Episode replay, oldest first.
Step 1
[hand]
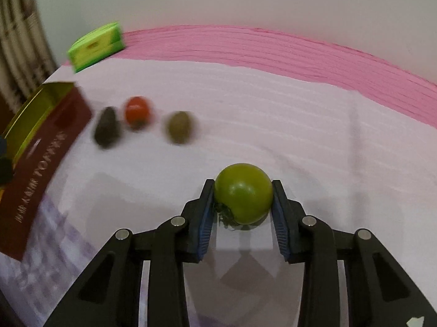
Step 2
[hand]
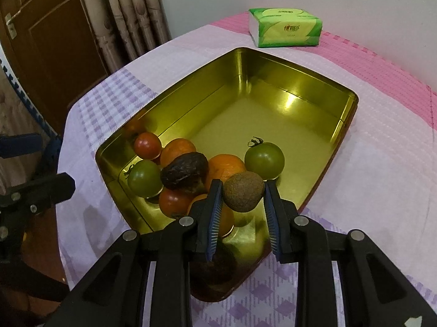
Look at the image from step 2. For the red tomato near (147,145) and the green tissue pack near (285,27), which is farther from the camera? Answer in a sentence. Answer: Ranking the red tomato near (147,145) and the green tissue pack near (285,27) by depth, the farther comes out as the green tissue pack.
